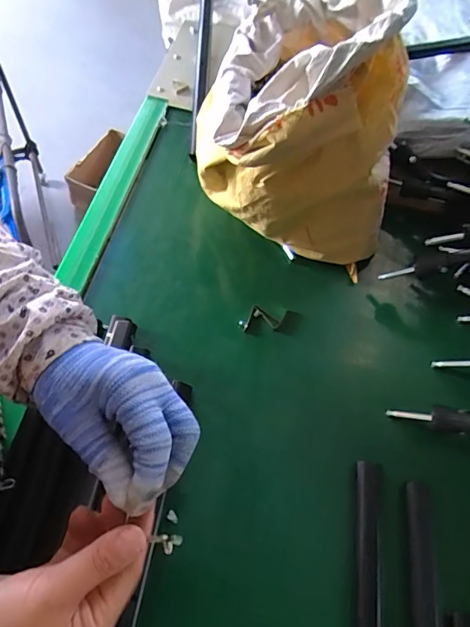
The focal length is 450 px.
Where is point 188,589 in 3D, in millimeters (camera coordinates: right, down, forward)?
(-48, 281, 461)

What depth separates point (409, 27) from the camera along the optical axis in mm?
683

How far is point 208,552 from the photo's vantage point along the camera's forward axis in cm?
46.9

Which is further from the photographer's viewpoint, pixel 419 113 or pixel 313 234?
pixel 419 113

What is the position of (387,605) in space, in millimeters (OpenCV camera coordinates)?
(141, 273, 440)

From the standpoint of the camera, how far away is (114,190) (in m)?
0.64

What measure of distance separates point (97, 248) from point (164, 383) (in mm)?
333

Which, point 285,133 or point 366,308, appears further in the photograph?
point 366,308

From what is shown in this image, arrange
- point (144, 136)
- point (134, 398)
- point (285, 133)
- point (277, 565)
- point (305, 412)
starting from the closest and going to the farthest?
point (134, 398) → point (285, 133) → point (277, 565) → point (305, 412) → point (144, 136)

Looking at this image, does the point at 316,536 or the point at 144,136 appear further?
the point at 144,136

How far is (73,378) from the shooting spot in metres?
0.27

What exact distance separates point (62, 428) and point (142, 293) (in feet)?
0.98

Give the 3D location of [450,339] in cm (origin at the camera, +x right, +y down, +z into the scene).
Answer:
(26.0, 3.1, 57.5)

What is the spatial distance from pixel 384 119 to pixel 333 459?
13.96 inches

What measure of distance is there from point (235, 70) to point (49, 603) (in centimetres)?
46.3

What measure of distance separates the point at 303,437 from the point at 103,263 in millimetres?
329

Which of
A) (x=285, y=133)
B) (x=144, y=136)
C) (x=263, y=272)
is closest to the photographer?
(x=285, y=133)

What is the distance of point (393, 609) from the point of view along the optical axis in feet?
1.45

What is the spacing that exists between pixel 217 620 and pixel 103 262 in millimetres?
423

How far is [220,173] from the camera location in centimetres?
52.6

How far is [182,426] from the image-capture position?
285mm

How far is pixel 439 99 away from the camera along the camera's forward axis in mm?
626

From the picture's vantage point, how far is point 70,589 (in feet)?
0.80
